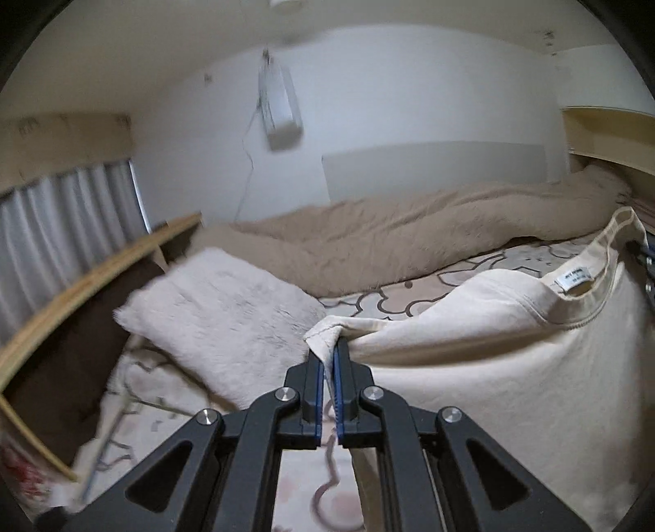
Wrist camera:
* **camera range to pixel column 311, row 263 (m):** 0.742
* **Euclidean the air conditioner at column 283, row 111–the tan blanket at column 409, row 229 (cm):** 58.2
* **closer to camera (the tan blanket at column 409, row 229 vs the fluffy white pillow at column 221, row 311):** fluffy white pillow
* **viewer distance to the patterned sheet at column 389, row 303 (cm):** 65.7
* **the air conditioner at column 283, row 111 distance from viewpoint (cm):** 70.7
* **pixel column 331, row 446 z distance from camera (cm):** 33.7
